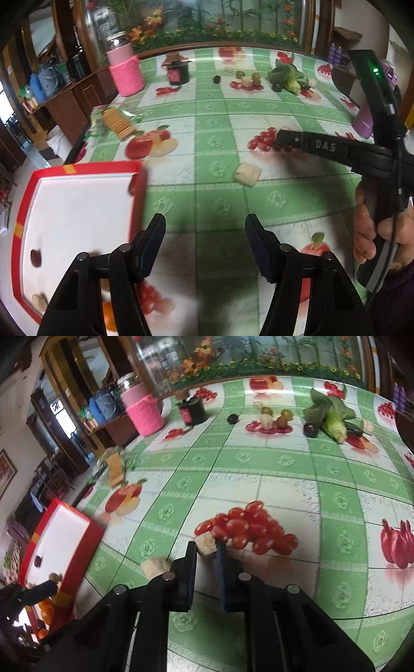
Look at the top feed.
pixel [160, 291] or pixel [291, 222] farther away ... Pixel [291, 222].
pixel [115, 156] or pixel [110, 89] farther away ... Pixel [110, 89].
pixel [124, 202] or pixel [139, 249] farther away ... Pixel [124, 202].
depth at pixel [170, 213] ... 17.1cm.
